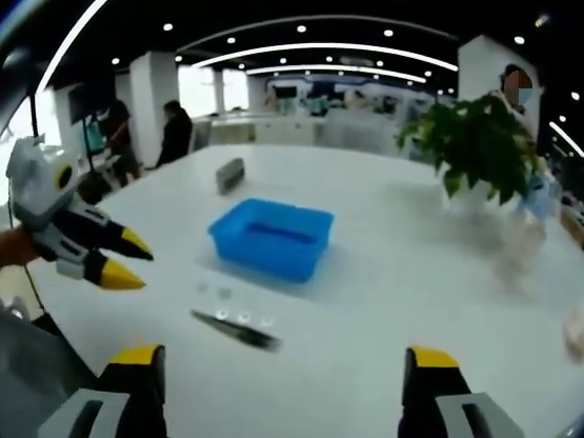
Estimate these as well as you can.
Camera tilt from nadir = 60 deg
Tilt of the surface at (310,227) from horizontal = 79 deg
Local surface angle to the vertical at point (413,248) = 90 deg
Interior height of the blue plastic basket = 5.0 cm
